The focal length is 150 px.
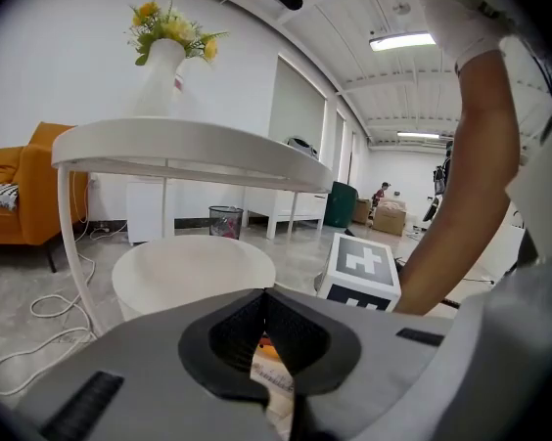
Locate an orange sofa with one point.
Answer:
[47,183]

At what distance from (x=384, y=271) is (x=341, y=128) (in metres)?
4.089

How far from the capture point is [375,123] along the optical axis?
3264 mm

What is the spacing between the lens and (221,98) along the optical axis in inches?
43.76

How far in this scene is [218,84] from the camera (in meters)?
1.045

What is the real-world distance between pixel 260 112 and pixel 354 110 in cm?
285.7

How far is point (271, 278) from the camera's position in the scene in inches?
14.18

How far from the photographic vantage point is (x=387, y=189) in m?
4.165

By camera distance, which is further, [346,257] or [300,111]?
[300,111]

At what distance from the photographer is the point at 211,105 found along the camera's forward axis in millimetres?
1071

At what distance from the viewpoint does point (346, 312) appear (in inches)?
2.68

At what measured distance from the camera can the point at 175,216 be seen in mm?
1114

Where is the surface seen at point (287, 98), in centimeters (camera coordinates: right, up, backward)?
(19.8, 179.1, -178.4)

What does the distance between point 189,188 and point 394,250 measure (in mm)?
2202

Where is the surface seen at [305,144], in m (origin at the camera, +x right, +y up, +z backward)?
(0.333, 0.823, -1.479)

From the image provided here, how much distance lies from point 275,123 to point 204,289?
81.47 inches

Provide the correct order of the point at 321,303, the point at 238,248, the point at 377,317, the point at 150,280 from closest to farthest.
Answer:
the point at 377,317
the point at 321,303
the point at 150,280
the point at 238,248

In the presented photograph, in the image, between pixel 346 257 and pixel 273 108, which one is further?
pixel 273 108
